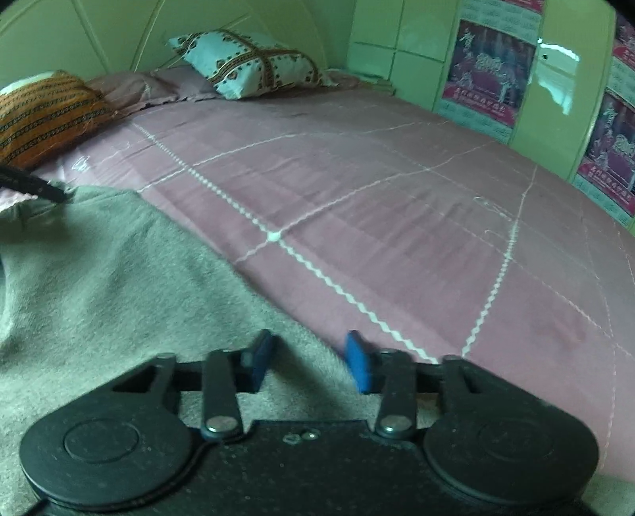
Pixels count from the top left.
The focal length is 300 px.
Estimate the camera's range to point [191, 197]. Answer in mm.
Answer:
277 millimetres.
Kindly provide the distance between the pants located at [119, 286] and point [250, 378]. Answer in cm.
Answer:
14.6 centimetres.
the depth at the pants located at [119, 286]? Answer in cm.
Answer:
17.8 centimetres.
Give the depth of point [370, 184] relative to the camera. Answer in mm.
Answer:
349 millimetres.
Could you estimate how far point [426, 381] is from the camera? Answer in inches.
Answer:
3.3 inches.
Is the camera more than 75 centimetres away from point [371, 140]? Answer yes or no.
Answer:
No.
